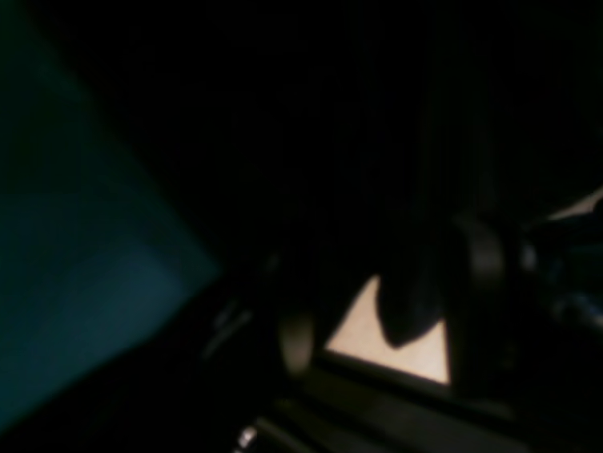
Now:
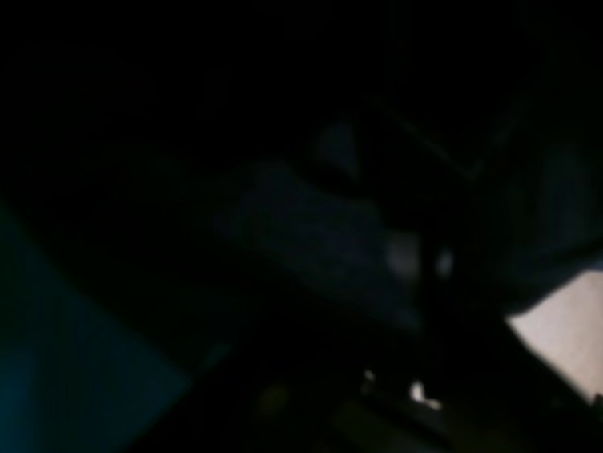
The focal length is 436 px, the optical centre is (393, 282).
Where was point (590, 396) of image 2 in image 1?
hidden
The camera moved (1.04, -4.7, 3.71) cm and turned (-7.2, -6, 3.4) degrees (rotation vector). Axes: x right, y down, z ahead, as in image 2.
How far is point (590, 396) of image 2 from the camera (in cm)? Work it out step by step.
In image 1: hidden, so can't triangulate
Estimated depth ≈ 139.6 cm
